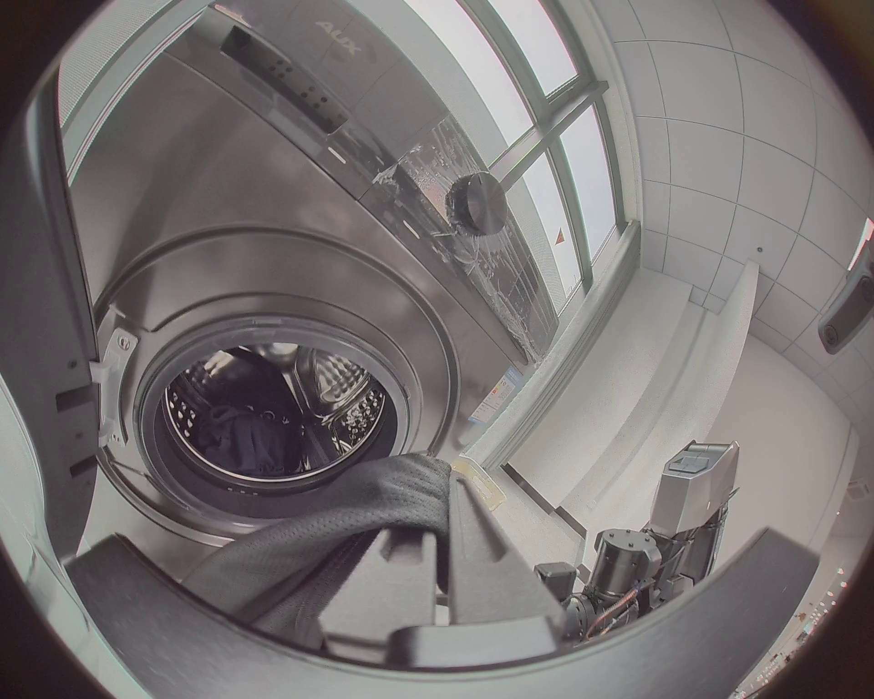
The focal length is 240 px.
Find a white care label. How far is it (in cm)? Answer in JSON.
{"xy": [505, 387], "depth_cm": 38.6}
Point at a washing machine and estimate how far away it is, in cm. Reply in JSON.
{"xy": [314, 277], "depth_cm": 16.8}
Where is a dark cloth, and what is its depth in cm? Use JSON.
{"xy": [244, 443], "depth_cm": 31.0}
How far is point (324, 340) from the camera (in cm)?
19.0
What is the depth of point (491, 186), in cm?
18.8
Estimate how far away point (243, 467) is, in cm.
28.1
